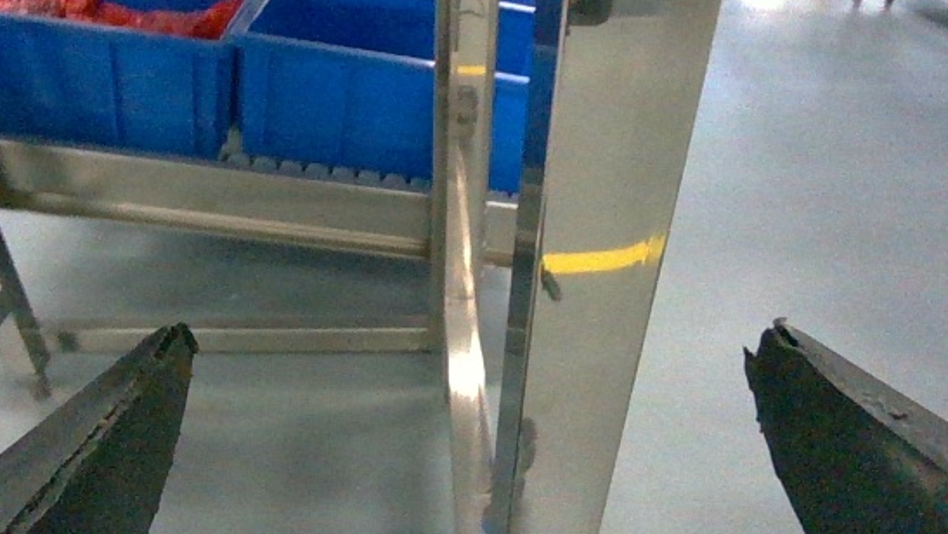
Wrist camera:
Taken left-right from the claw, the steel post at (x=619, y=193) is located 4.7 cm to the right.
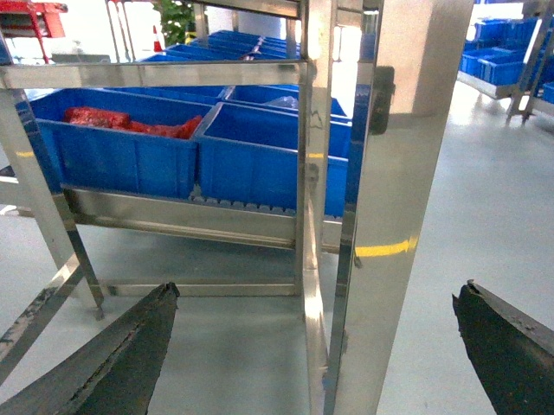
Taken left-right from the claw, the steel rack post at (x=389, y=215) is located 4.6 cm to the right.
